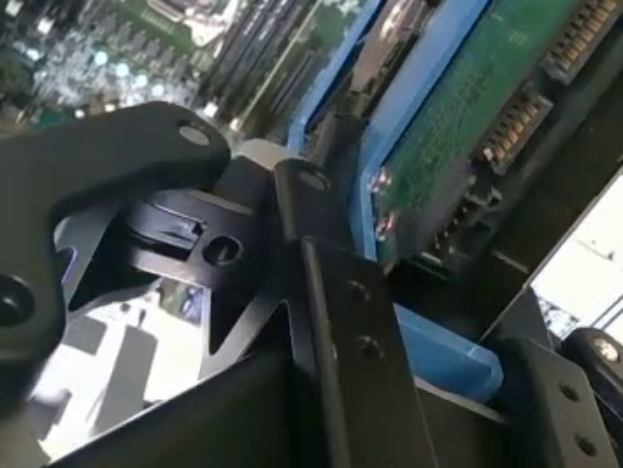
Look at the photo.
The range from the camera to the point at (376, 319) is 3.5 inches.
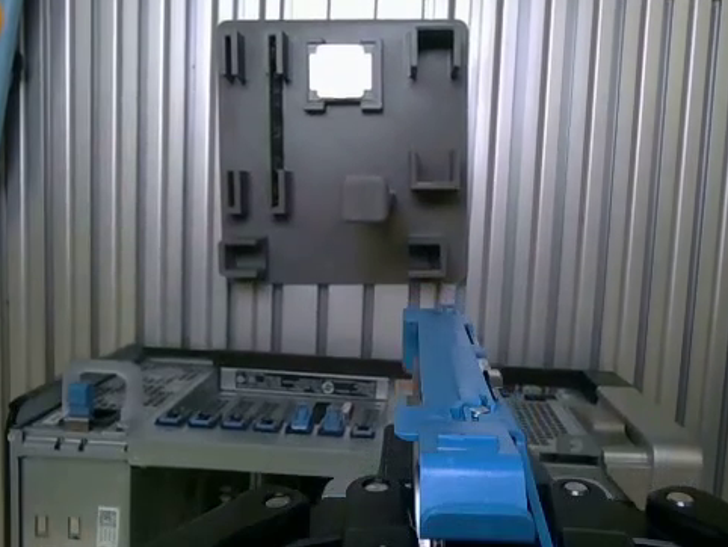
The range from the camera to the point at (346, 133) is 19.5 inches.
